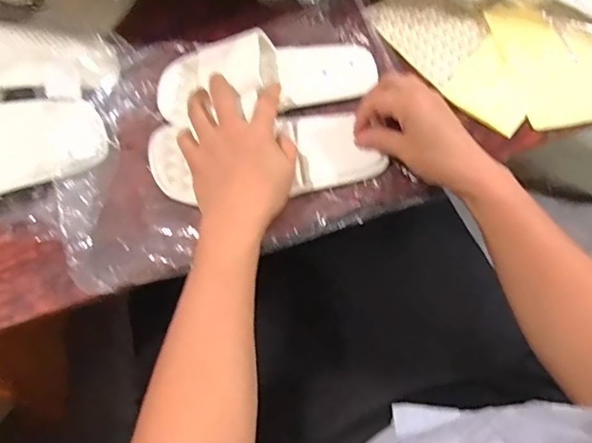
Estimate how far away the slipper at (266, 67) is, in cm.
53.8
